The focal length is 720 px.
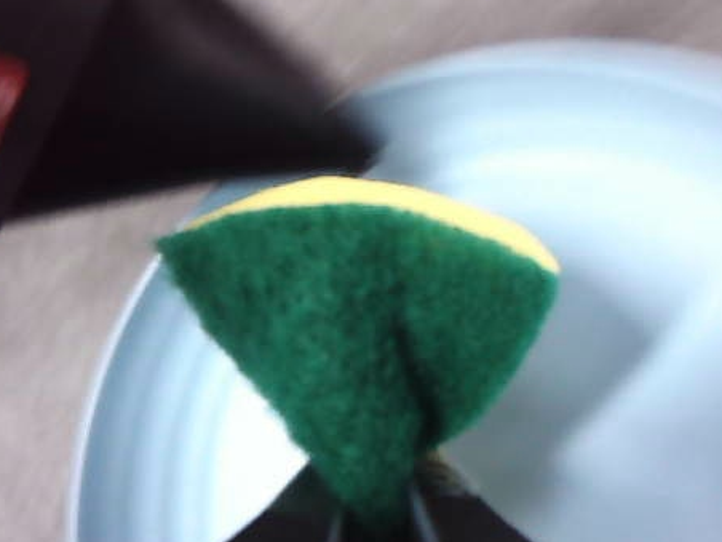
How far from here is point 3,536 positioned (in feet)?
0.98

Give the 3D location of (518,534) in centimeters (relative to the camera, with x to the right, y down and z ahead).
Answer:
(2.0, 3.3, 8.8)

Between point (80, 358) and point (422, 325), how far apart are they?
26.3 centimetres

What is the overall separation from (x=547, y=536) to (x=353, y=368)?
0.12 meters

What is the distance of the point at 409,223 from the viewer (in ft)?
0.32

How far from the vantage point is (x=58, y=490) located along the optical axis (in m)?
0.30

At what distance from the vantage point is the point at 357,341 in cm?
9.9

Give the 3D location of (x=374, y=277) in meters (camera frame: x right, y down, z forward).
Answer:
(0.002, 0.001, 0.098)

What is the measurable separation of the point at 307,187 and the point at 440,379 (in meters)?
0.04

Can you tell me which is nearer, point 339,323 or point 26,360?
point 339,323

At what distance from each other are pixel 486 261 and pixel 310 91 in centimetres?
9.8

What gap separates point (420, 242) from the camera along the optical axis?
0.10 metres

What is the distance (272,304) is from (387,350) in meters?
0.02

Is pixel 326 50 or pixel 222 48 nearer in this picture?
pixel 222 48

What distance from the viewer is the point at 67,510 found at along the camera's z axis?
29.6 cm

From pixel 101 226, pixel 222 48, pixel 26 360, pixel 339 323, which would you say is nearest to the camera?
pixel 339 323

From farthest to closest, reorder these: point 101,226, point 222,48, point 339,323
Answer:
point 101,226, point 222,48, point 339,323

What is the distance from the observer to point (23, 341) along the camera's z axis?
13.25 inches

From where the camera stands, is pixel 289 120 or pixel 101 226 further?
pixel 101 226

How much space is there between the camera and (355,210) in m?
0.10

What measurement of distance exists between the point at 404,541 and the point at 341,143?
0.12m

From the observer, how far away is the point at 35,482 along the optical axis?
30.5 centimetres

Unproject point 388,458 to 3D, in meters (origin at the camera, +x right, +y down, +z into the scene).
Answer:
(0.004, 0.027, 0.104)
